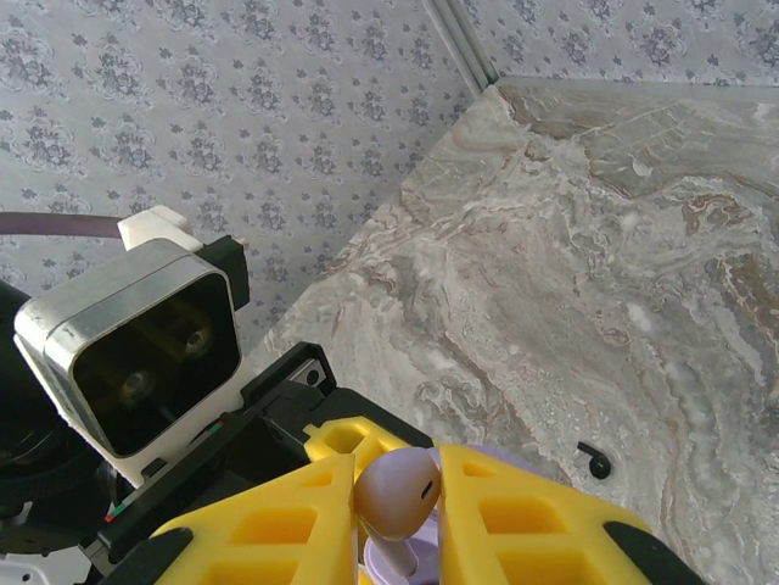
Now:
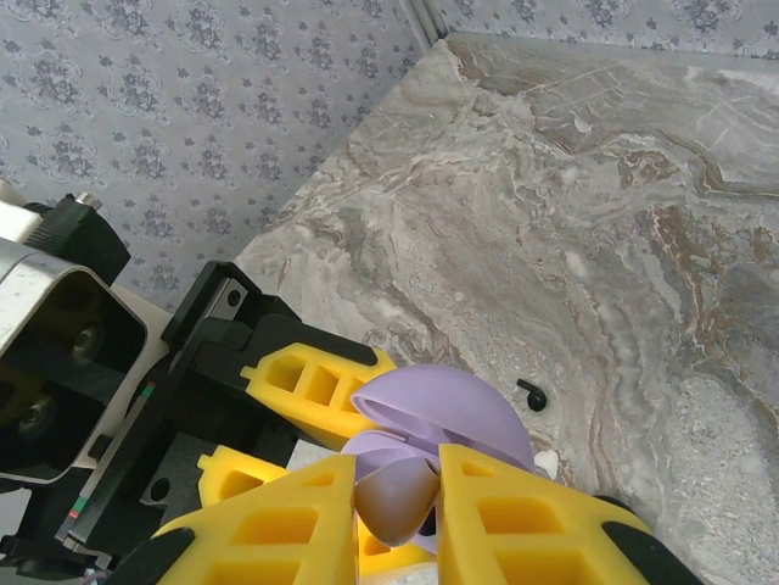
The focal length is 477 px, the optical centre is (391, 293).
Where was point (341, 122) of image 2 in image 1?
[394, 169]
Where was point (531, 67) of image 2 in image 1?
[584, 110]
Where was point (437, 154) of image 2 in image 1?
[489, 200]
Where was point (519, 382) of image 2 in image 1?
[579, 445]
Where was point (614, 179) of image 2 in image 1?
[678, 225]
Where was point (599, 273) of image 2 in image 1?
[665, 328]
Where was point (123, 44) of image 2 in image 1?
[192, 112]
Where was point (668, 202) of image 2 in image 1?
[742, 250]
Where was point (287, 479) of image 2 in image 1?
on the gripper
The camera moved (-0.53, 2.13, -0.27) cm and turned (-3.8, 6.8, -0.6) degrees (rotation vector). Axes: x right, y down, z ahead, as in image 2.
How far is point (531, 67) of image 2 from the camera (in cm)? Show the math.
Match in image 1: (584, 110)
Lens distortion: small
Corrected for the turn = (584, 110) rotated by (3.8, -6.8, 0.6) degrees = (527, 83)
Shift in y = 83 - 67 = 16 px
Pixels from centre = 83 - 293 = -210 px
Depth = (focal length * move down - pixels from centre * move ahead) / shift = (477 * 2.13 - (-210) * (-0.27)) / 16 = (1016.01 - 56.7) / 16 = 959.31 / 16 = 60.0 cm
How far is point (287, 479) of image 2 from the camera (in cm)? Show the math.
Match in image 1: it moves with the camera, so can't triangulate
Depth by eye: about 7.9 cm
